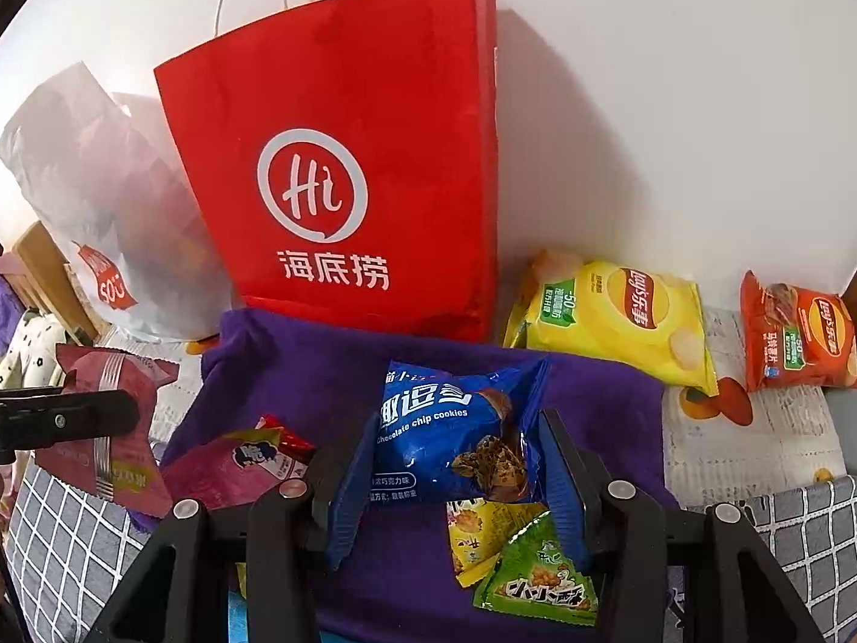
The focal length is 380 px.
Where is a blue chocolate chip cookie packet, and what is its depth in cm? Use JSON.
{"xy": [455, 439], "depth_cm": 10.4}
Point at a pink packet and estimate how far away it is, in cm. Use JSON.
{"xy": [154, 373], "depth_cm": 14.5}
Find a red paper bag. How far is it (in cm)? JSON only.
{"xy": [333, 129], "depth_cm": 18.3}
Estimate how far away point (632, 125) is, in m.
0.242
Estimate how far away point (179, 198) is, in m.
0.265
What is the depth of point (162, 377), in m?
0.150
